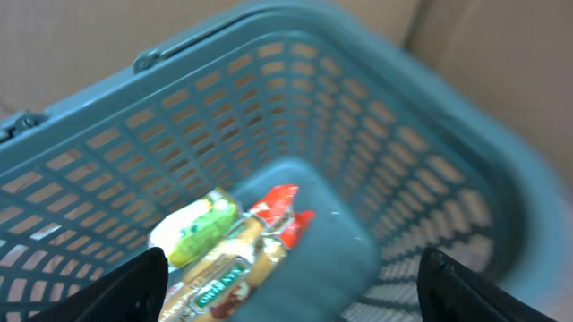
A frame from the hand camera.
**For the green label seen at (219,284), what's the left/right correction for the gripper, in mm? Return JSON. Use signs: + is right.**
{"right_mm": -81}

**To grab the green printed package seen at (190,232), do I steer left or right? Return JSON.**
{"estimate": "left"}

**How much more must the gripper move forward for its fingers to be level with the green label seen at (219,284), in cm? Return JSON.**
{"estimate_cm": 17.7}

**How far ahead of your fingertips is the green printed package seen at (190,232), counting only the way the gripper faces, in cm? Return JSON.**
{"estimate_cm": 22.7}

